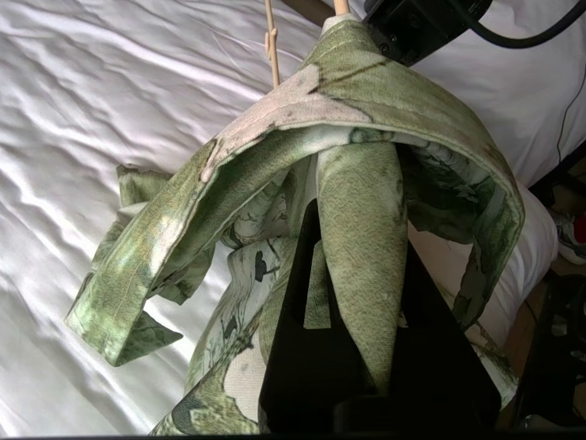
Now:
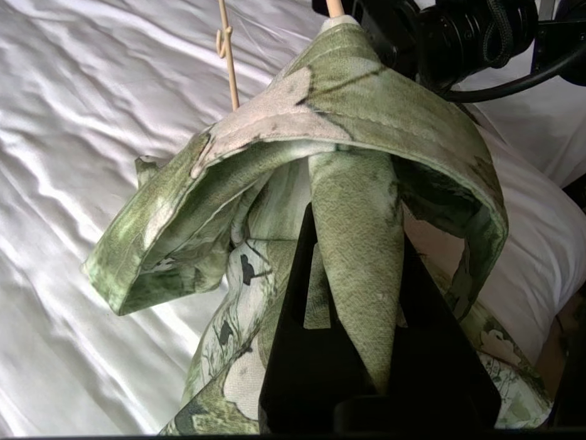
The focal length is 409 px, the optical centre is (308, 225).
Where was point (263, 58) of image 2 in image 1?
[236, 69]
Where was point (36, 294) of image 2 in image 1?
[22, 298]
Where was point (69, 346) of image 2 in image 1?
[56, 345]
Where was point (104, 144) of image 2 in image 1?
[84, 154]
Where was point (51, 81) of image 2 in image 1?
[30, 96]
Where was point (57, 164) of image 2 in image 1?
[38, 173]
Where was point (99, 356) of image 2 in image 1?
[86, 353]
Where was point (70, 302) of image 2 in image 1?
[56, 304]
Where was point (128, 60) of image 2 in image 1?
[105, 74]
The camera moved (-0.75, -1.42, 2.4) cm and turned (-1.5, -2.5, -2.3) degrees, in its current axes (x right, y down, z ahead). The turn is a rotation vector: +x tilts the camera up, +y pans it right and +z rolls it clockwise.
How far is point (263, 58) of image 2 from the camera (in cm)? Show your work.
Match in image 1: (236, 69)
Lens distortion: small
Without the rotation = (236, 69) rotated by (1.5, 2.5, 2.3) degrees = (260, 55)
Disparity in x = 260 − 263 = -3 px, too small to triangulate
Depth by eye ≈ 52.3 cm
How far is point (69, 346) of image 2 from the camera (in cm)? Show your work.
Match in image 1: (56, 345)
Lens distortion: small
Without the rotation = (56, 345) rotated by (1.5, 2.5, 2.3) degrees = (77, 321)
Disparity in y = 321 − 346 = -25 px
Pixels from centre = 321 − 225 = 96 px
Depth = (focal length × move down − pixels from centre × move ahead) ÷ disparity = (409 × (-1.42) − 96 × 2.4) ÷ (-25) = (-580.78 − 230.4) ÷ (-25) = -811.18 ÷ (-25) = 32.4 cm
